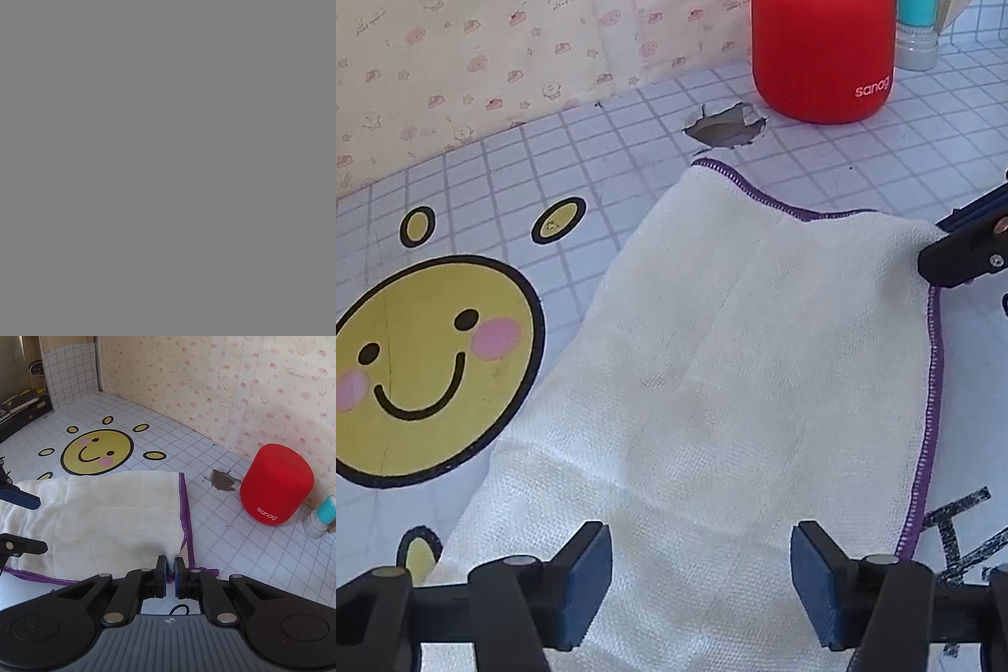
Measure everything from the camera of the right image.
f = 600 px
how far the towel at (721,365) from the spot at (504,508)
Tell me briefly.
I'd say 0.089 meters.

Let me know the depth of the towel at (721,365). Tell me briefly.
Around 0.210 meters.

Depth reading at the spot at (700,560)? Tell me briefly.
Close to 0.172 meters.

